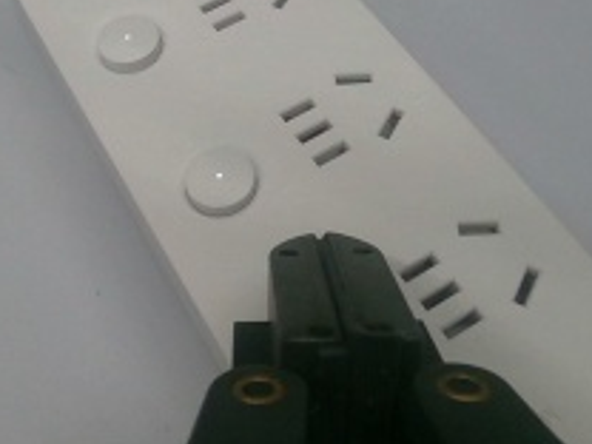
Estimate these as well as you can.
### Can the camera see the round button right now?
Yep.

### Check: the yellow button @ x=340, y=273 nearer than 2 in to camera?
Yellow button not visible.

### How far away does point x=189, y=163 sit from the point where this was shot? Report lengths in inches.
5.0 in.

